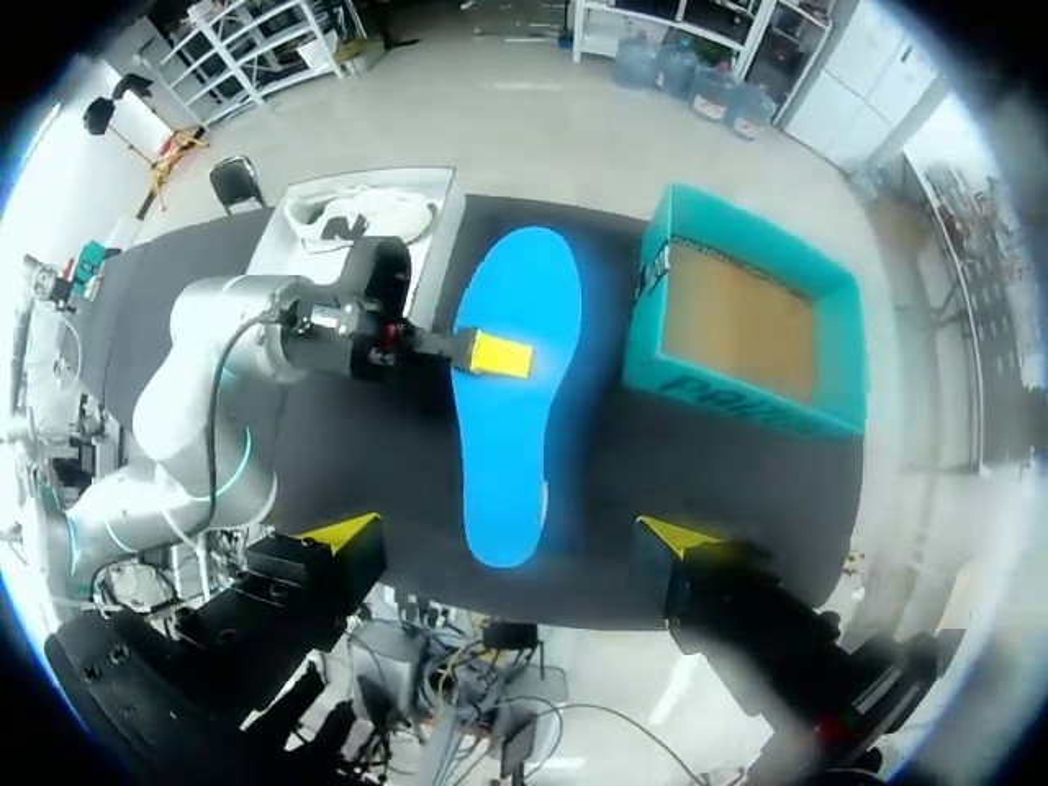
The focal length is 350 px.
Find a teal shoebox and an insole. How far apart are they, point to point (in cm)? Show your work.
Teal shoebox: at (747, 318), depth ≈ 50.4 cm
Insole: at (521, 295), depth ≈ 24.2 cm
Difference in the image plane ≈ 41.8 cm
Depth difference = 50.4 - 24.2 = 26.2 cm
Distance = √(difference in the image plane² + depth difference²) = √(41.8² + 26.2²) = 49.3 cm
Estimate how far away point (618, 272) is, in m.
0.532
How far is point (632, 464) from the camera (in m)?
0.489
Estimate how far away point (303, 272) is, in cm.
57.1
